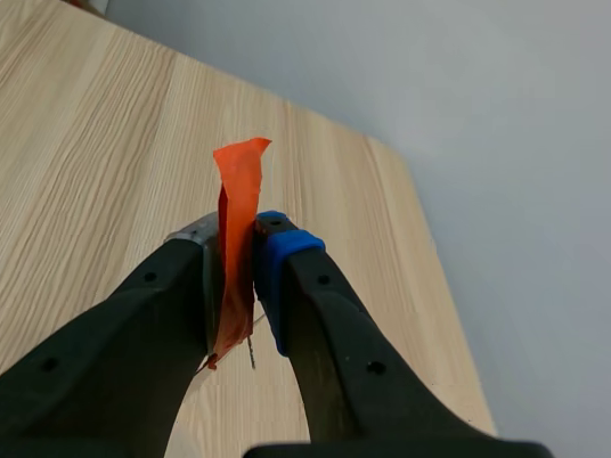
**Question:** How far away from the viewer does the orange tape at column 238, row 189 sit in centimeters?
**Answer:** 11.1 cm

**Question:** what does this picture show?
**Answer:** it shows a dark gripper with an orange strip between its fingers, in front of a light wooden surface.

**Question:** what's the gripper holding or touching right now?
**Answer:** a strip of orange material

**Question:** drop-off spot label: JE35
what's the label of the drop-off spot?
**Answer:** the drop-off spot is labelled JE35.

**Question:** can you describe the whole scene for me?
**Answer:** two dark gripper fingers reach in from the bottom of the view, with a crinkled orange strip between them and something blue wrapped around the right one. behind them is a light wood-grain surface, with a plain grey area beyond its edge.

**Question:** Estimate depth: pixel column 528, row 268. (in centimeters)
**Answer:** 74.5 cm

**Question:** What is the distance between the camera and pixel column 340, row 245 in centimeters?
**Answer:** 52.4 cm

